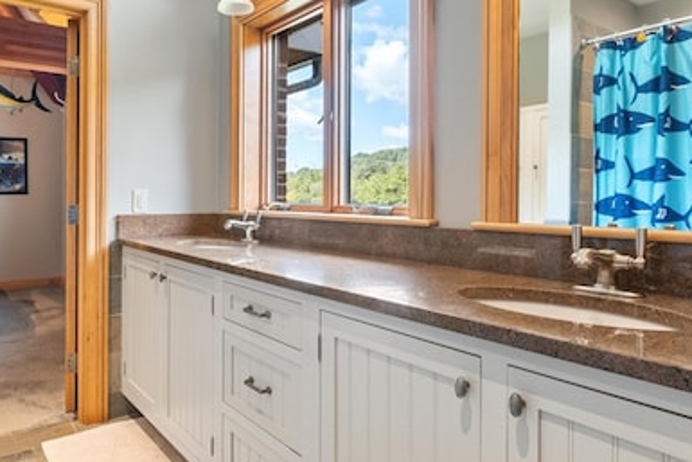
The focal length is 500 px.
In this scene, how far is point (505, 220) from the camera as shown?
152 cm

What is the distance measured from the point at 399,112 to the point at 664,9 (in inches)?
37.8

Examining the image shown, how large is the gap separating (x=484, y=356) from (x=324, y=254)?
1.13 meters

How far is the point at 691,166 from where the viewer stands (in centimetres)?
125

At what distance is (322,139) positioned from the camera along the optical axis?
7.86 ft

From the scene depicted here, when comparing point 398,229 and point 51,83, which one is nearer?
point 398,229

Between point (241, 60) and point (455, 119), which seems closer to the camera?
point (455, 119)

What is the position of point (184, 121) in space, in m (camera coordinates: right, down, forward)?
(-0.91, -0.62, 2.69)

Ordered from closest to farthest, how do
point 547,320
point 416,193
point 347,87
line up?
point 547,320 < point 416,193 < point 347,87

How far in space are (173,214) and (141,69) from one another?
31.3 inches

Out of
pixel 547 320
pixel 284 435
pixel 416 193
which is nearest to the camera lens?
pixel 547 320

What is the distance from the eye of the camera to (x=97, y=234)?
95.1 inches

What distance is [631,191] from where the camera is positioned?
1.34 m

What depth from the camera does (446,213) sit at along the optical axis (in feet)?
5.52

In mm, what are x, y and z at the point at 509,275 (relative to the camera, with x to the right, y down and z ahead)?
(468, 124, 1497)

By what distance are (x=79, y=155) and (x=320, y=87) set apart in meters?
1.28

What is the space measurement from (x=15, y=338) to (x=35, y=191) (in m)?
2.60

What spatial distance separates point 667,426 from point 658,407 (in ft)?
0.08

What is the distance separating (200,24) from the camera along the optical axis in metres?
2.70

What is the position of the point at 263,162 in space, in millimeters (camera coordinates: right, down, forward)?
(-469, -388, 2731)

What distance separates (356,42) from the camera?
2.25 m

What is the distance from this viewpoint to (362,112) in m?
2.23

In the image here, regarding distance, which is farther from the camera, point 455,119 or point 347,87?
point 347,87
